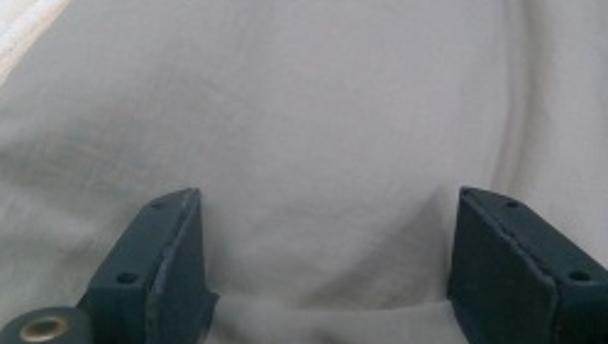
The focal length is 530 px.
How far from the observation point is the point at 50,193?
0.352 ft

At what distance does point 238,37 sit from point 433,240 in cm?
8.1

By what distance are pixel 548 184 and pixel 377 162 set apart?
2.19 inches

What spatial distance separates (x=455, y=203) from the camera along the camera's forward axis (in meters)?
0.14

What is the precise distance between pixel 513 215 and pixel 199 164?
7.2 centimetres

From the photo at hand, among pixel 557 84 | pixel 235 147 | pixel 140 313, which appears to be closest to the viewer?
pixel 140 313

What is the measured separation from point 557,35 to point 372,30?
0.07 meters

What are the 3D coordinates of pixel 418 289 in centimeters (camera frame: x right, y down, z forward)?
(2.6, 2.7, 12.3)

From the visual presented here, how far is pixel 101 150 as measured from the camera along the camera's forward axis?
0.12 metres

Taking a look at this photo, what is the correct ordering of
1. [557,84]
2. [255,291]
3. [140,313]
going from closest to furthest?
[140,313] < [255,291] < [557,84]

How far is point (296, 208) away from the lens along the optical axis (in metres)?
0.13

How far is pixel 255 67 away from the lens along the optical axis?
15.4 cm

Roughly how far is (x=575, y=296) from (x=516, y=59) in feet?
0.42

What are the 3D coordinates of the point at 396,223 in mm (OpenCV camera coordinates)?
(23, 13, 131)

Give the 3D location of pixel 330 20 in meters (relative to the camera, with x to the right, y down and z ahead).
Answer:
(0.008, -0.048, 0.170)

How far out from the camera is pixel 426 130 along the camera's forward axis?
0.16 m

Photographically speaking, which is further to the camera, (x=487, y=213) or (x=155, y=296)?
(x=487, y=213)

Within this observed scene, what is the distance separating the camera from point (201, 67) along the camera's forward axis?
0.477ft

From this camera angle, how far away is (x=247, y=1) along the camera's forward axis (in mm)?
166

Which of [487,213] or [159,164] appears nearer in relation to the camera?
[487,213]

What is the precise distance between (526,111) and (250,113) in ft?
0.30

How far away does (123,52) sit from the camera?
0.447 feet
